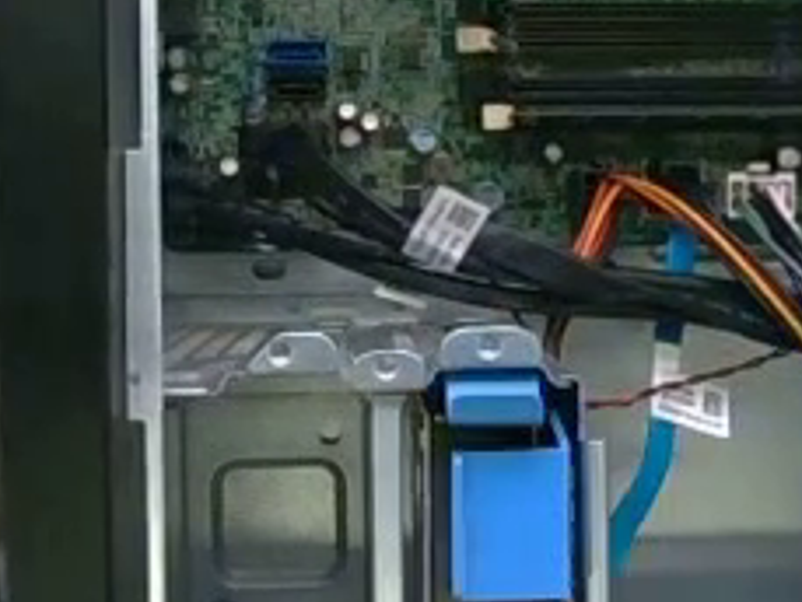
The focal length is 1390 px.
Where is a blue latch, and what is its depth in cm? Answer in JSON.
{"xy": [513, 446], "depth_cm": 24.5}
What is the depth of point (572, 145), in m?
0.380
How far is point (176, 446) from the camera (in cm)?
39.0
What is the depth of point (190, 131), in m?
0.376
